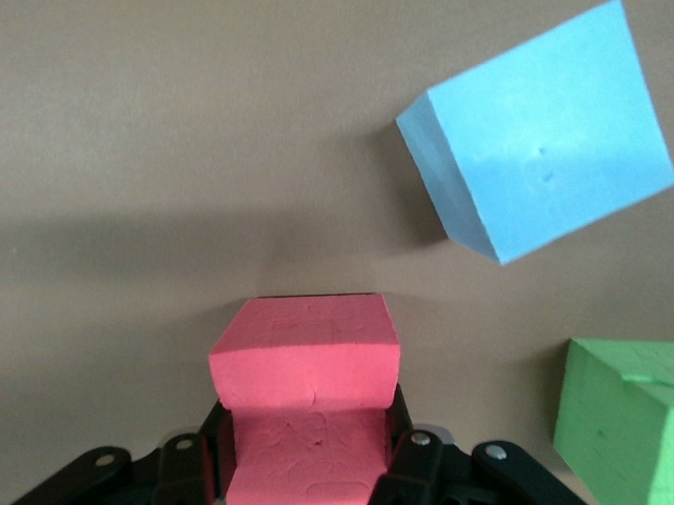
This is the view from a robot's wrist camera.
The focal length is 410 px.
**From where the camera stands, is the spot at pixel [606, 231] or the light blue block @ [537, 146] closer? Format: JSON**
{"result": "light blue block @ [537, 146]"}

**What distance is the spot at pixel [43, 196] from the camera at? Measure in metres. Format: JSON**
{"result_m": 0.183}

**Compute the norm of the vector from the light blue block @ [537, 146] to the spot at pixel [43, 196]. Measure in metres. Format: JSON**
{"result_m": 0.203}

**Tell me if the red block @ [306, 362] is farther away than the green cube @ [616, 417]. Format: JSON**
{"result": false}

